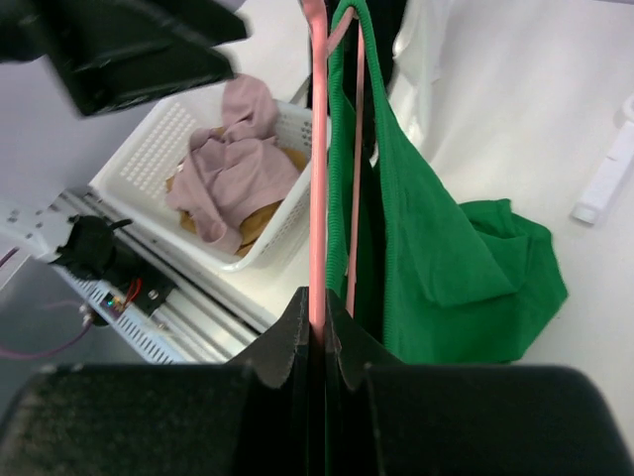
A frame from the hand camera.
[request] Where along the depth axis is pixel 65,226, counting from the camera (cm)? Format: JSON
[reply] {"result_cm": 53.3}
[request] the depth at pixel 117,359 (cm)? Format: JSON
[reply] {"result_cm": 61.7}
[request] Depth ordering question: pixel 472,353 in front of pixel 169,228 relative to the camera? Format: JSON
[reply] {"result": true}
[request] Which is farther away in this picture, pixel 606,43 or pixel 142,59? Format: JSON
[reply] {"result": "pixel 606,43"}
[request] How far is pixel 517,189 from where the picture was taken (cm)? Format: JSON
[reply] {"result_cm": 53.4}
